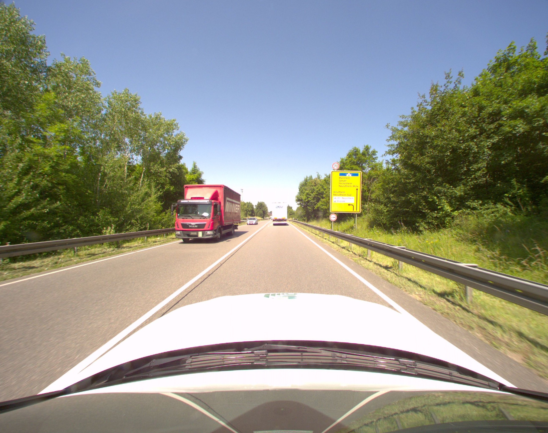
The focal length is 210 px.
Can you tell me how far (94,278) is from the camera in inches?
200

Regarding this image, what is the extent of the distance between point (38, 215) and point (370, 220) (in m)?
19.6

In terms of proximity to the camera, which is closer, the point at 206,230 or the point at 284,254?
the point at 284,254

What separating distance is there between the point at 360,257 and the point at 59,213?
14.0 m

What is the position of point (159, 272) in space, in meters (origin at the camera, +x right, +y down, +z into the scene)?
(-3.29, 1.57, 5.71)

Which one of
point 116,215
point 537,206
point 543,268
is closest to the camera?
point 543,268

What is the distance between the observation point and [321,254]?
319 inches

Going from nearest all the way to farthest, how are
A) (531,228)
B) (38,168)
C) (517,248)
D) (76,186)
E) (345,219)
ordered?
(517,248) → (531,228) → (38,168) → (76,186) → (345,219)

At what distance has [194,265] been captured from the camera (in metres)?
6.43

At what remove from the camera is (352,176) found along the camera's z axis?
1690 centimetres

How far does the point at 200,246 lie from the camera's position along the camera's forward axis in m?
10.9

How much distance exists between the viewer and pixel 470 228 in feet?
26.7

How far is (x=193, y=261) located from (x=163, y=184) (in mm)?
17035

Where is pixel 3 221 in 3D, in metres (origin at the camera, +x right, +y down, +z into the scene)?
(-9.97, 0.21, 7.44)

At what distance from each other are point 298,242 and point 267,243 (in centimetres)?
188

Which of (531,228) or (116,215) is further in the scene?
(116,215)

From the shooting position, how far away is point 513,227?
691 centimetres

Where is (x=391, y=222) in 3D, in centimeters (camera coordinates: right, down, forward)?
(717, 43, 1299)

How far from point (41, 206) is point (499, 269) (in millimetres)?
16460

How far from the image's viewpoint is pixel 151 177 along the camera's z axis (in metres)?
22.0

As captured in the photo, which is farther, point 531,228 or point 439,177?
point 439,177

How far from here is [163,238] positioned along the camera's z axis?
1331 centimetres

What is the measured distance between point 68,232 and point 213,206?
7168 mm
